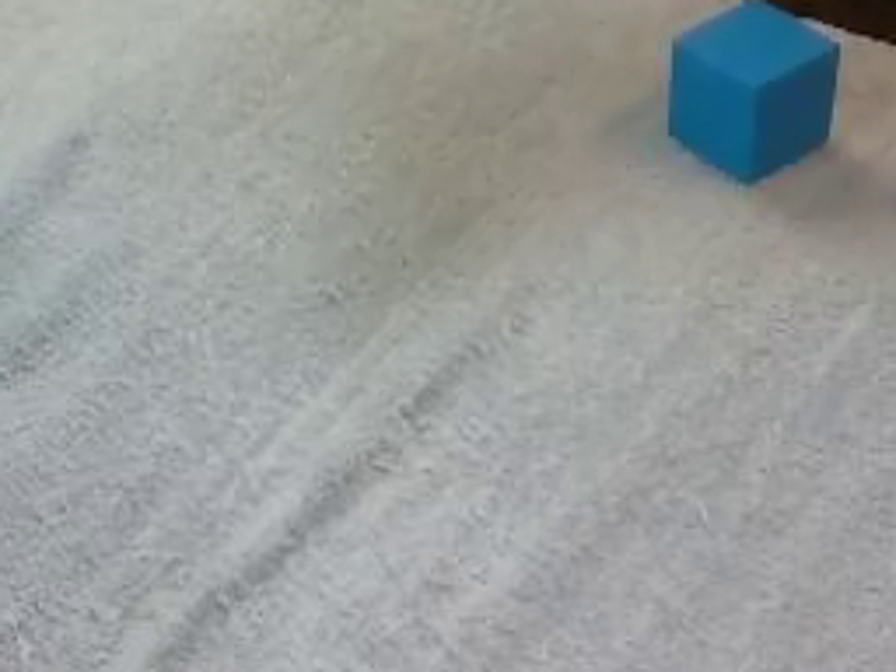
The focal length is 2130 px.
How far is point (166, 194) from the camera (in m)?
0.74
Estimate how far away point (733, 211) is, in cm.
71.9
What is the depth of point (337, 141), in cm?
75.8
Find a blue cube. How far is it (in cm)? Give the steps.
Pixel: (754, 71)
Edge pixels: (742, 180), (761, 2)
Size in pixels = sqrt((761 - 742)**2 + (180 - 2)**2) = 179 px
True size ~ 6.3 cm
Depth = focal length * true size / size in pixels = 2130 * 6.3 / 179 = 75.0 cm
